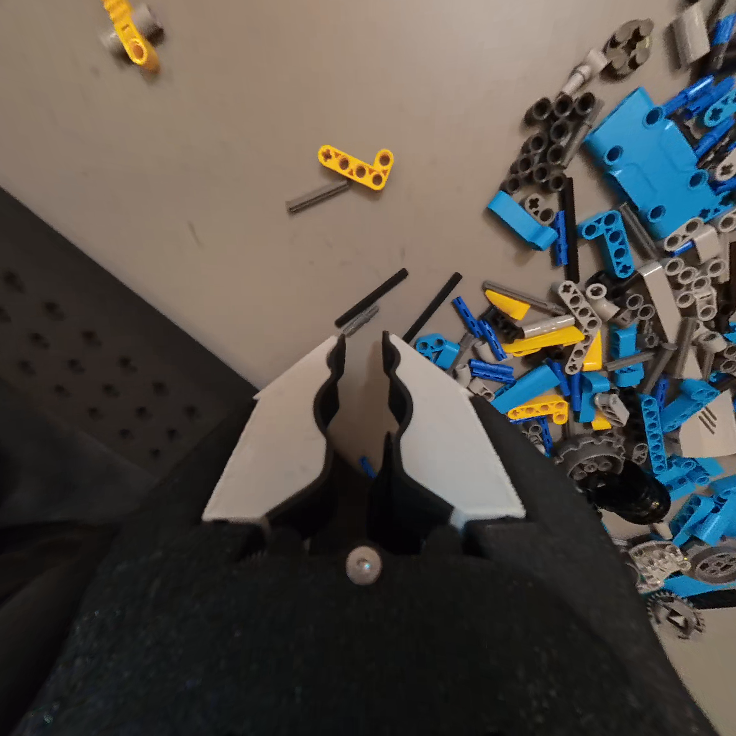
Depth to the surface at (x=681, y=156), please. Give it in mm. Tell me briefly. Maybe 124 mm.
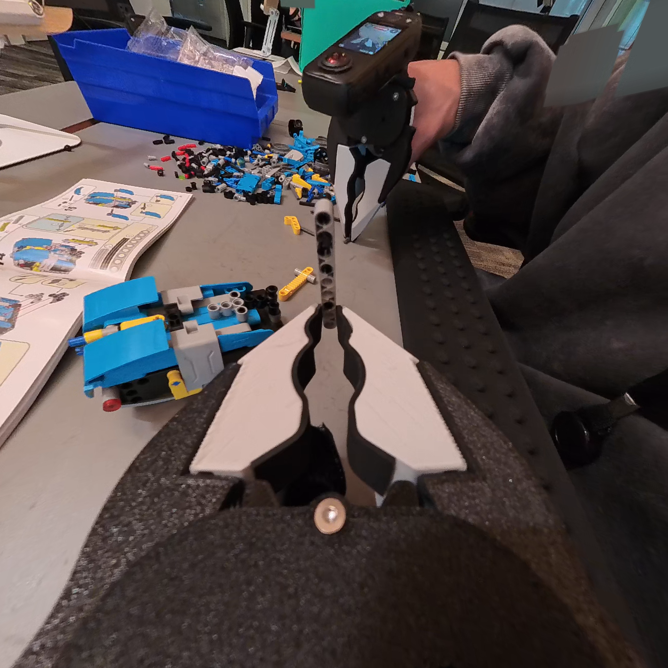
Depth to the surface at (x=257, y=200), please. Give it in mm. Tell me briefly. Maybe 388 mm.
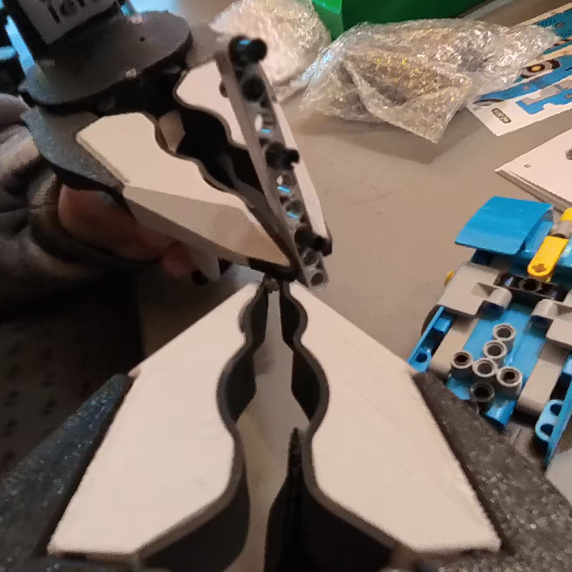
Depth to the surface at (x=371, y=568), please. Give it in mm. Tell me briefly. Maybe 64 mm.
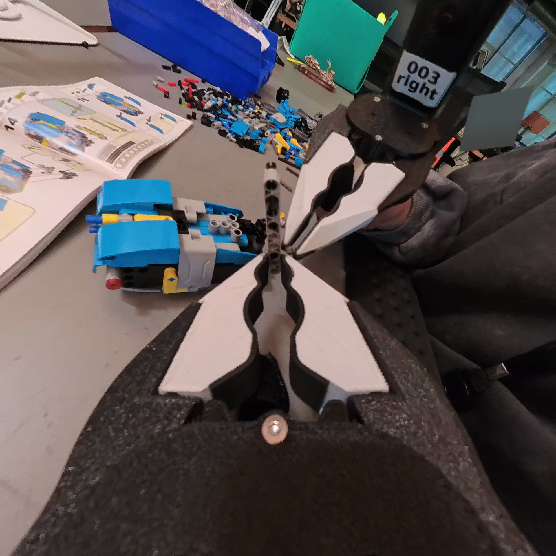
Depth to the surface at (x=526, y=7), please. Give it in mm. Tell me briefly. Maybe 3931 mm.
